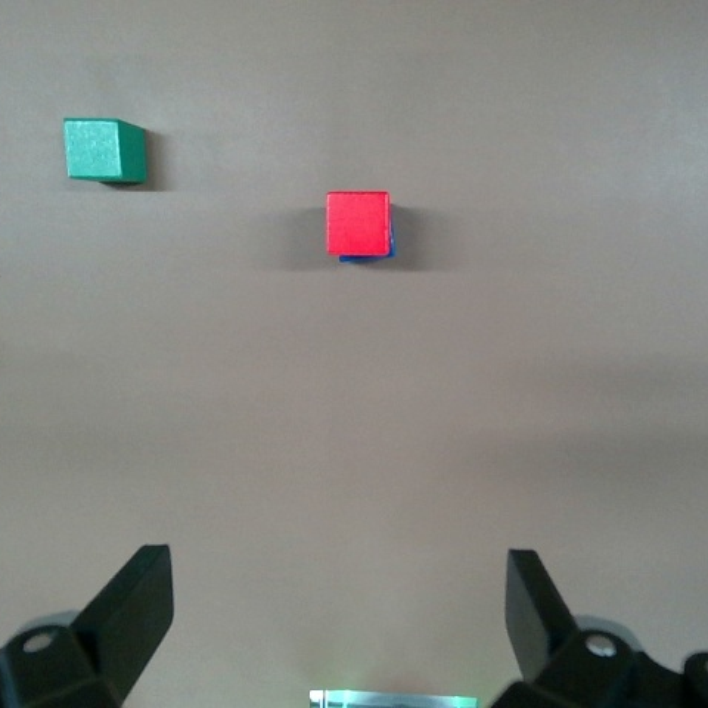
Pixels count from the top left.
Relative to where the jaws point in the wrist view, the red block is 138 millimeters up.
The gripper's remaining advance to be level with the red block is 309 millimeters.
